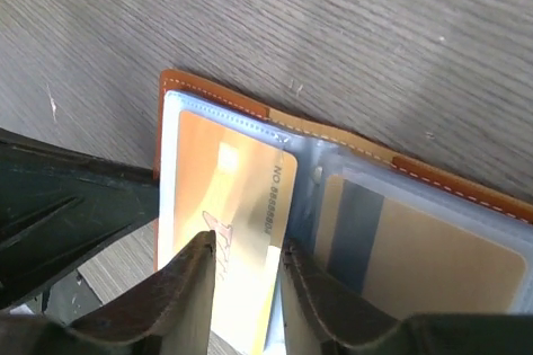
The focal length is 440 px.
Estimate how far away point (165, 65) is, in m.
0.182
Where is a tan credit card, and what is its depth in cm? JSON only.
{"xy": [411, 263], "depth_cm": 11.6}
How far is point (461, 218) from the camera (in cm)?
10.6
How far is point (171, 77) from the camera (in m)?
0.178
